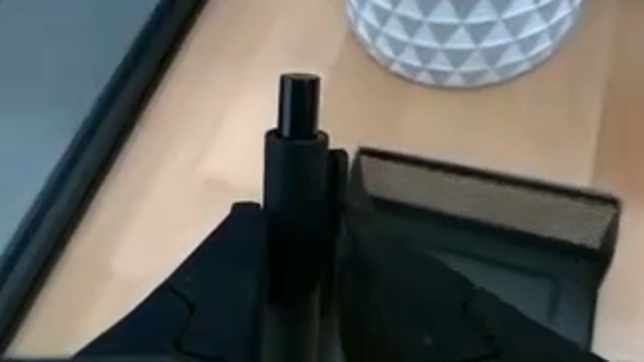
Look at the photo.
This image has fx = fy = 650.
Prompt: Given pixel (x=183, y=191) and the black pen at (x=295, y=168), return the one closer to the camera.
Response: black pen at (x=295, y=168)

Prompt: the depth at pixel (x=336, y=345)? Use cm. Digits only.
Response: 11.4

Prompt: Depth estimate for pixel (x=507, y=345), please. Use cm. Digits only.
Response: 6.6

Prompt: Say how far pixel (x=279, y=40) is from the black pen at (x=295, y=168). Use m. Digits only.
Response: 0.296

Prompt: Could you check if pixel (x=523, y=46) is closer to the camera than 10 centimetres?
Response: No

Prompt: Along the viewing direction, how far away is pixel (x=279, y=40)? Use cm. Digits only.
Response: 38.5

